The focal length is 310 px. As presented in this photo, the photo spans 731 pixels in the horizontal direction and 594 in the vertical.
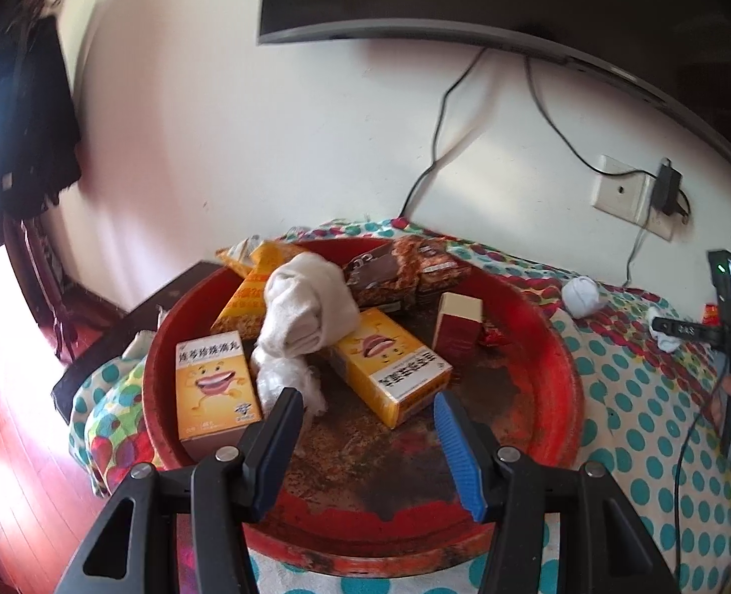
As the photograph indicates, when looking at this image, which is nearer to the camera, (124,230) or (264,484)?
(264,484)

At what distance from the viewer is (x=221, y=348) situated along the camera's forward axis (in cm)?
19.6

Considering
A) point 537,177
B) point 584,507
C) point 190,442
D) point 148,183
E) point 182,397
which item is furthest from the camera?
point 148,183

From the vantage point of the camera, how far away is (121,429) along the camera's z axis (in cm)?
15.6

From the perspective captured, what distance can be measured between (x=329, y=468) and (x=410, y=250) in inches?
7.11

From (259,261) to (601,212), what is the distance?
1.567 feet

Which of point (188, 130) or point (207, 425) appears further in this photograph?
point (188, 130)

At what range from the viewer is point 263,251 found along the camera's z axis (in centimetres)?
24.2

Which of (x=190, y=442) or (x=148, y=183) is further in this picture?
(x=148, y=183)

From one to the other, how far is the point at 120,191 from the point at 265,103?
64.0 centimetres

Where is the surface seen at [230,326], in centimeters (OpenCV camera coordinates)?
(-10.5, 2.2, 22.2)

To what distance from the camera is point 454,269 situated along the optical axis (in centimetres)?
23.9

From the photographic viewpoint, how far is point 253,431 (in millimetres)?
84

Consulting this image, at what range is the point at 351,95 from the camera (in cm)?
40.7

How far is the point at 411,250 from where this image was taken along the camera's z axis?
25.8cm

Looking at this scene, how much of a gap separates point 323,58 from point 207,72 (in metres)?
0.272

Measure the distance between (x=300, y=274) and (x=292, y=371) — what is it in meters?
0.057

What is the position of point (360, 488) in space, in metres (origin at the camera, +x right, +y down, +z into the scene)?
(-0.003, 0.109, 0.152)

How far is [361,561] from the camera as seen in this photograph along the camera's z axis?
3.44 inches

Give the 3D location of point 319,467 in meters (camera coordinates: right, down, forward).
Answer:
(-0.028, 0.101, 0.161)

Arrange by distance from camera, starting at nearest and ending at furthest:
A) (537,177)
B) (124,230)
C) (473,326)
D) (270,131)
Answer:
(473,326), (537,177), (270,131), (124,230)

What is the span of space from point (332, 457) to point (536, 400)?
0.163 m

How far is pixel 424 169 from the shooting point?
436 millimetres
